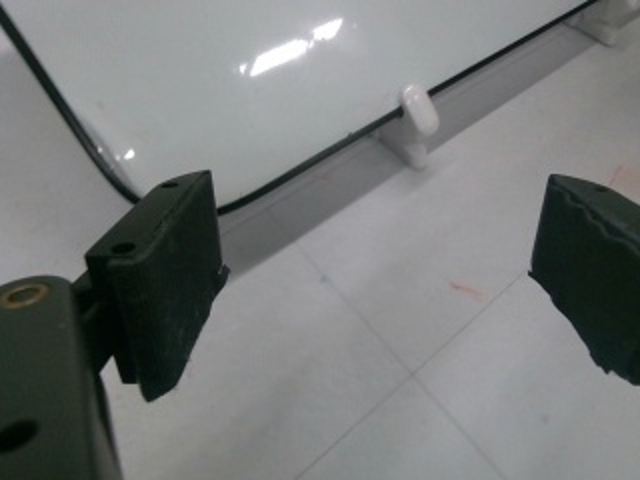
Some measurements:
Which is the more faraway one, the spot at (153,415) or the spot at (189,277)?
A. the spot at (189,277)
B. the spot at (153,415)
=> B
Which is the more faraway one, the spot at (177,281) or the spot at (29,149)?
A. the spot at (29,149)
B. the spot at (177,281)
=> A
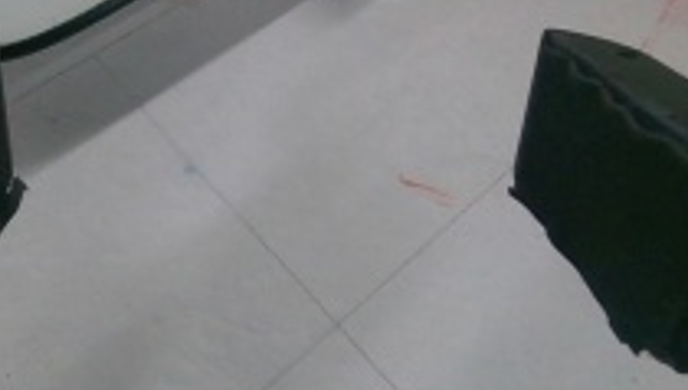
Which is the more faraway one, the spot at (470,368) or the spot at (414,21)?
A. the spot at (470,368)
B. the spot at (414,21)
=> B
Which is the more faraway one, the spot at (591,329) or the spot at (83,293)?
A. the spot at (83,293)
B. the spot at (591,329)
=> B
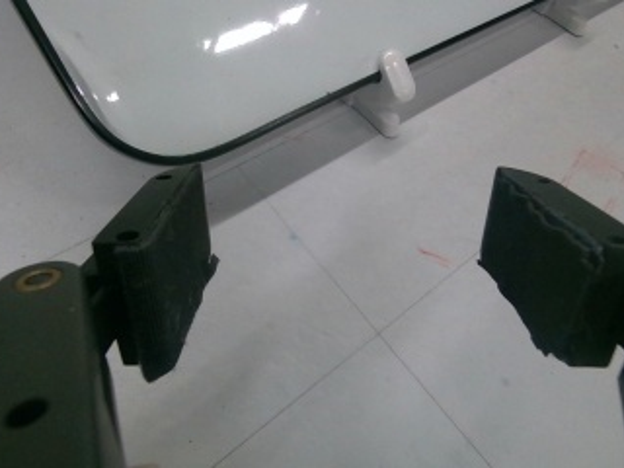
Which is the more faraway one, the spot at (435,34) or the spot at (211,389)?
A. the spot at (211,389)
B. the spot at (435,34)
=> B
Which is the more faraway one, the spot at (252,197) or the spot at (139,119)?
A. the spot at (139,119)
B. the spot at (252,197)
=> B
